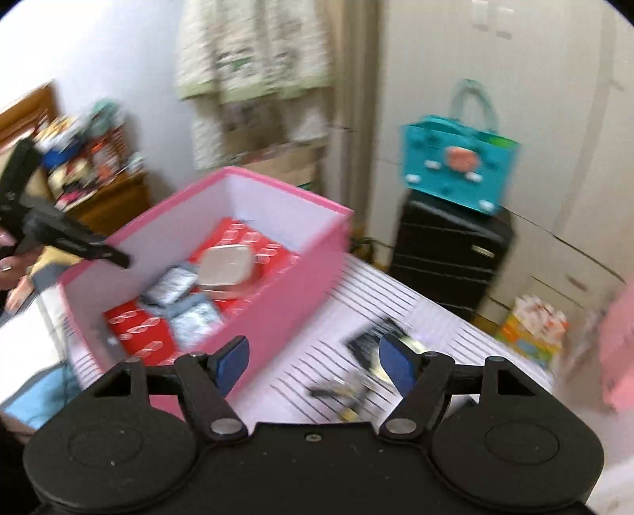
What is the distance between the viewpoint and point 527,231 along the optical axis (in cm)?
79.0

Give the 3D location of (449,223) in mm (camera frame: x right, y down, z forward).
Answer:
(382, -143, 754)

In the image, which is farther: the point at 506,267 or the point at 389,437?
the point at 506,267

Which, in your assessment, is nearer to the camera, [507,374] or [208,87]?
[507,374]

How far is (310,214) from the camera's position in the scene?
359mm

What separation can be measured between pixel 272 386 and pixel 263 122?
1452 mm

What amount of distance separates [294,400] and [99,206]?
1.176 m

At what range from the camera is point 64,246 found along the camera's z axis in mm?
209

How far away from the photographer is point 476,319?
112.0cm

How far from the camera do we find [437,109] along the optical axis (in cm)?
77.4

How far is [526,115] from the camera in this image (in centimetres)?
58.9

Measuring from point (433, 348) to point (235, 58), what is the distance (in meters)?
1.012

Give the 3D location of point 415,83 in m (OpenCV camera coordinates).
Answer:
(0.329, -0.615, 0.763)

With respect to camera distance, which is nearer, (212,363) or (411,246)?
(212,363)

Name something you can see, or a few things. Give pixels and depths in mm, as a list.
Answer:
- pink box [285, 285]: 278 mm
- teal felt bag [455, 170]: 701 mm
- black case [447, 253]: 813 mm

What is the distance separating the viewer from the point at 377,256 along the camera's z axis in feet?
4.381

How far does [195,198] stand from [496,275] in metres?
0.799

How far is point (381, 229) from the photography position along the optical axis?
1.237 m
